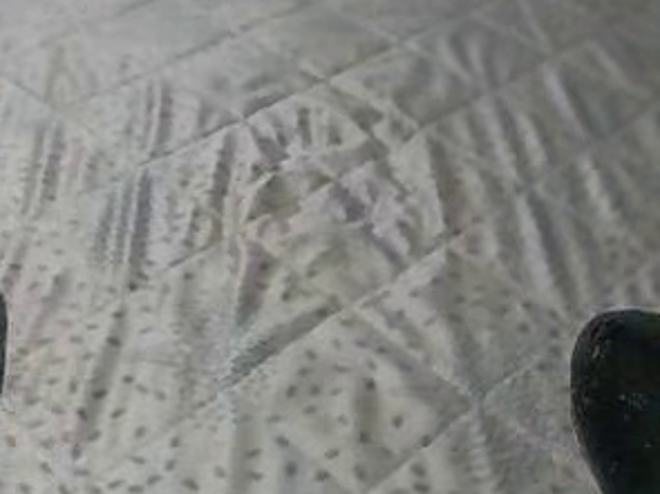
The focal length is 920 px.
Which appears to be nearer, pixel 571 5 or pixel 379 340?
pixel 379 340

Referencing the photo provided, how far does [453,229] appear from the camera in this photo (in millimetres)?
626

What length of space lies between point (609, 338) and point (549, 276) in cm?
51.5

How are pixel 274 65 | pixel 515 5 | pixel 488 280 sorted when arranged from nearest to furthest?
pixel 488 280
pixel 274 65
pixel 515 5

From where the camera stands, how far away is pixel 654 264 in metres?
0.62

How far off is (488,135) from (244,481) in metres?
0.37

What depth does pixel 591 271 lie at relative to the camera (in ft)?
2.00

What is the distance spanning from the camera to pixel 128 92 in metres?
0.70

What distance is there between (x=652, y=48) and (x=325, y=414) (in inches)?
21.00

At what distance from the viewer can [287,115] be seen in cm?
70.3

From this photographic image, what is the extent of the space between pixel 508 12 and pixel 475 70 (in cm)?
11.6

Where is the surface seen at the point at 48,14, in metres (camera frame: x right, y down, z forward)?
(-0.248, -0.205, 0.777)

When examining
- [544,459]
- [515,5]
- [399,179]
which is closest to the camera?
[544,459]

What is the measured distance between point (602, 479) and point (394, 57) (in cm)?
71.1

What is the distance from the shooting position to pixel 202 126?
0.68 m

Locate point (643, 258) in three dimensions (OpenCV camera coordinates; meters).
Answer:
(0.206, 0.008, 0.627)

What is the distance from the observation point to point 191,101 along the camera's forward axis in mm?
701

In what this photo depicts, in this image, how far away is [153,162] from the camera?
2.104 feet

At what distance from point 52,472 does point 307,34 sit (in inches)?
18.75

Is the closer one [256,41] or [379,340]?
[379,340]

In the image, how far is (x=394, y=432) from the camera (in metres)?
0.49

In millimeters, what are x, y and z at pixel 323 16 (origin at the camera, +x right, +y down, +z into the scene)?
(-8, -207, 822)

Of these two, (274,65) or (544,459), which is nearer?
(544,459)
